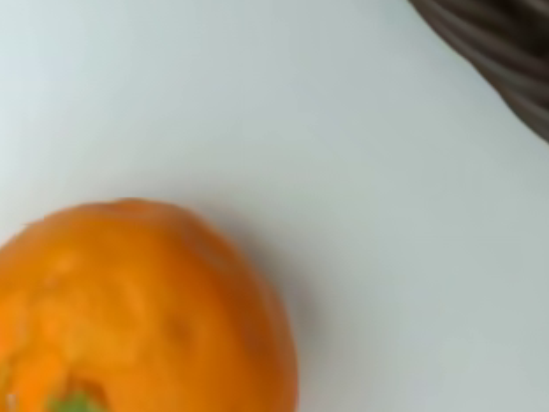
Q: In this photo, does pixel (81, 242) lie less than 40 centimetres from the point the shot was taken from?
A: yes
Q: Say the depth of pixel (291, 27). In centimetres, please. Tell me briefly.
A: 24.5 centimetres, roughly.
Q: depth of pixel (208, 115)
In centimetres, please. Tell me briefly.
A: 24.5 centimetres, roughly.
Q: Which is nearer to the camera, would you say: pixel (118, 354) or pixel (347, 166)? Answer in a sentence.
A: That's pixel (118, 354).
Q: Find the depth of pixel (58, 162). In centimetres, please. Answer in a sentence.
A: That's 24.4 centimetres.
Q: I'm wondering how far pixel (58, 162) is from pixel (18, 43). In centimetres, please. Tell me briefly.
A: Roughly 2.9 centimetres in a straight line.
